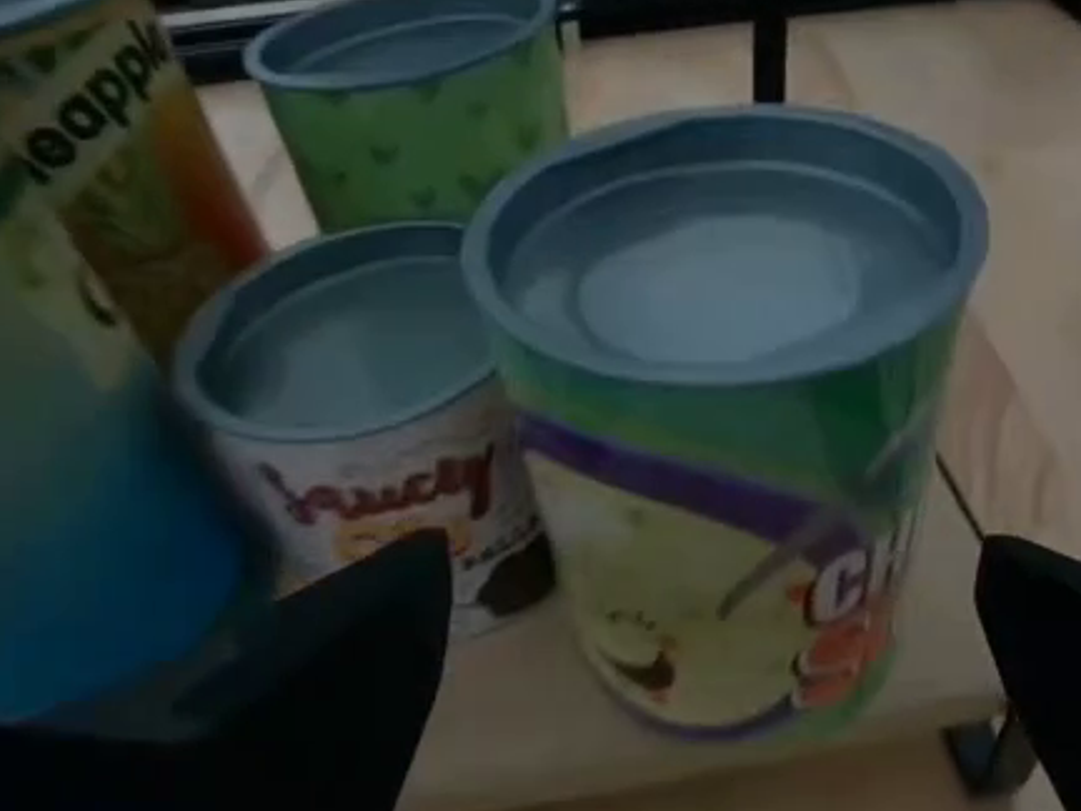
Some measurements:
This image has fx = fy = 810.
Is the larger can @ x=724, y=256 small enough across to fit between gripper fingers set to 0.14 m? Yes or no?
Yes.

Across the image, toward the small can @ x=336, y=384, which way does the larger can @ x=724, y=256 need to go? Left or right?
left

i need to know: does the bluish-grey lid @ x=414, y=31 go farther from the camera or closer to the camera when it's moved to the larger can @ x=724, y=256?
closer

